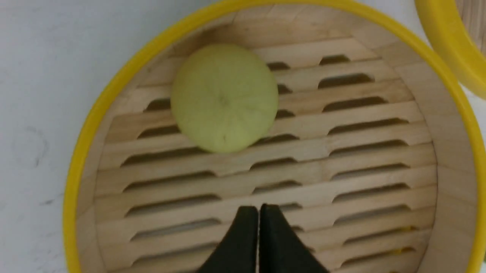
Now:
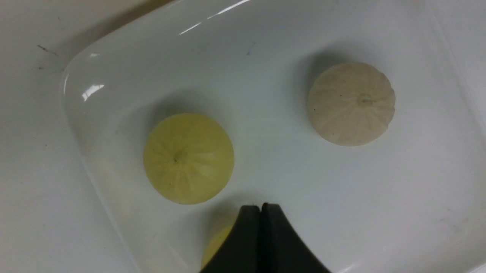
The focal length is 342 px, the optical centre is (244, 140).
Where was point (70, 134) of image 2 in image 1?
out of view
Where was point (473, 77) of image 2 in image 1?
out of view
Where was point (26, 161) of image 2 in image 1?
out of view
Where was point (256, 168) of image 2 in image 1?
out of view
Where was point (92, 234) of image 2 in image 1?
out of view
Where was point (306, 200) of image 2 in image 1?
out of view
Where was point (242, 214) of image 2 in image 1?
on the gripper
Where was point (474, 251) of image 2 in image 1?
out of view
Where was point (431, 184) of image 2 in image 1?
out of view
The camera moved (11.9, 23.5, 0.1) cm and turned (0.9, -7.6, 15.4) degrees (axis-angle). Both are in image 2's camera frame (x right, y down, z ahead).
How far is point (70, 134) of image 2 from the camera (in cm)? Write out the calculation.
In image 1: out of view, so can't triangulate
Depth ≈ 23.1 cm
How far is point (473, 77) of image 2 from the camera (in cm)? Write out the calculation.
In image 1: out of view, so can't triangulate
Depth ≈ 23.7 cm
